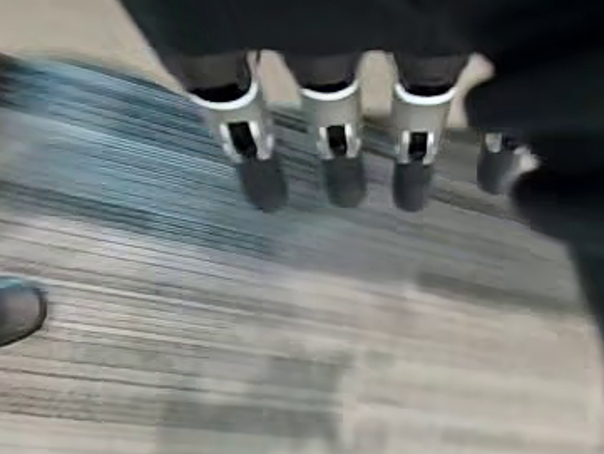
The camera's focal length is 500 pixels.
Q1. I want to know how far pixel column 392, row 428 is from pixel column 166, row 240.
A) 59.9 cm B) 13.0 cm C) 36.0 cm D) 21.6 cm
A1. C

Q2. Give me the depth of pixel column 544, row 92.
A) 1.9 cm B) 16.1 cm C) 3.9 cm D) 7.9 cm
A2. D

Q3. Tell me how far into the scene pixel column 378, row 245 sits, measured from the camera.
A) 42.0 cm B) 161.6 cm C) 103.1 cm D) 65.8 cm
A3. D

Q4. Is pixel column 101, row 381 nearer than 100 cm to the camera or not?
A) Yes B) No
A4. A

Q5. If I'm looking through this camera, how far away is pixel column 392, row 428?
A) 40.1 cm B) 62.0 cm
A5. B

Q6. Estimate depth: pixel column 159, row 335.
A) 113.7 cm B) 61.0 cm
A6. B

